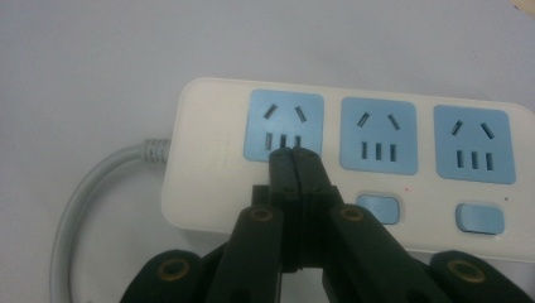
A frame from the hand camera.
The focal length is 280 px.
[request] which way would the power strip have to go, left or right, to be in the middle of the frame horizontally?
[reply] left
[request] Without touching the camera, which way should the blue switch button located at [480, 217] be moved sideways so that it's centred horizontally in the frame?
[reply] left
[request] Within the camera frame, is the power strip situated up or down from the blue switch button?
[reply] up
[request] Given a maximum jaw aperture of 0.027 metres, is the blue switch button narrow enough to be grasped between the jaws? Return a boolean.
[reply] True
